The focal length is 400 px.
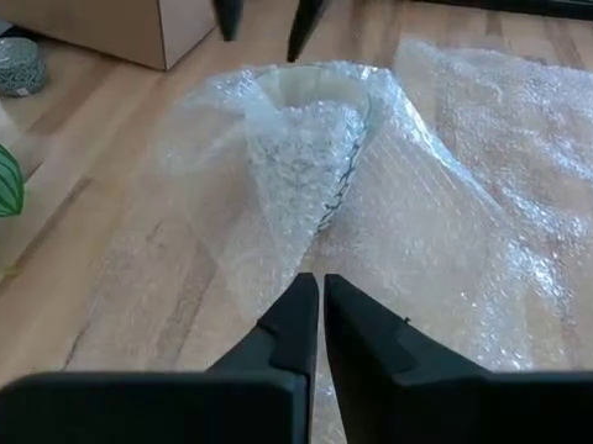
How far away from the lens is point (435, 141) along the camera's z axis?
39.6 centimetres

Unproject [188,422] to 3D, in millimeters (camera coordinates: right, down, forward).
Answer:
(-10, 18, 35)

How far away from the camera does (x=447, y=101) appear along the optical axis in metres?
0.437

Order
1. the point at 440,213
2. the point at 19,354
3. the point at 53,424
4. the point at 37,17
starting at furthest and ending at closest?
the point at 37,17
the point at 440,213
the point at 19,354
the point at 53,424

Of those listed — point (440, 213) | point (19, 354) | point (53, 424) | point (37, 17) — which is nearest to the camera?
point (53, 424)

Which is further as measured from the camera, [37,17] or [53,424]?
[37,17]

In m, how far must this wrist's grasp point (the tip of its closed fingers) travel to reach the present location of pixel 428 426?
0.064

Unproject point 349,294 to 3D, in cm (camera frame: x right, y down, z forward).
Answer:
(1.2, 1.6, 8.9)

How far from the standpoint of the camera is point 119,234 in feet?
1.021

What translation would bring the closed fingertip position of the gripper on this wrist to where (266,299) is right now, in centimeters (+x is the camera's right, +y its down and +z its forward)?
(-2.9, 3.4, 17.0)

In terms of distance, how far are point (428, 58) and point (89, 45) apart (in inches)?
15.94

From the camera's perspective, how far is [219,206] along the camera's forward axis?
333mm

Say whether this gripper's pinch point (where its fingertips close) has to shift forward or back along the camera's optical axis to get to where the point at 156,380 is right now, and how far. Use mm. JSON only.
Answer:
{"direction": "back", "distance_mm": 75}

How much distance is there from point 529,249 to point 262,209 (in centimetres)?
21.4

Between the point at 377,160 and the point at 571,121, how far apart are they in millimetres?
222

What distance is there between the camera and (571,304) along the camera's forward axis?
287mm

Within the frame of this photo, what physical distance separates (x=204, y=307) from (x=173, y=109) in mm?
236

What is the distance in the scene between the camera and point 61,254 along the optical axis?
0.977ft

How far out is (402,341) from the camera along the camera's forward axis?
0.224 feet

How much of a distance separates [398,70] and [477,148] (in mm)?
147

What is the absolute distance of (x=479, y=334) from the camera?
269 mm

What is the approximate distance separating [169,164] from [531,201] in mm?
321

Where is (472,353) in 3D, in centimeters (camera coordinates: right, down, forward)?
(11.4, 8.6, 26.1)

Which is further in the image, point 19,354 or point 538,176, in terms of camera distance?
point 538,176

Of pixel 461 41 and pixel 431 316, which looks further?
pixel 461 41

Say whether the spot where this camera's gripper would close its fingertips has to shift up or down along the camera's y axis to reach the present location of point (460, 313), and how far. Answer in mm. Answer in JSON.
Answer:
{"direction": "down", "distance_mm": 44}

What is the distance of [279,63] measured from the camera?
477 mm
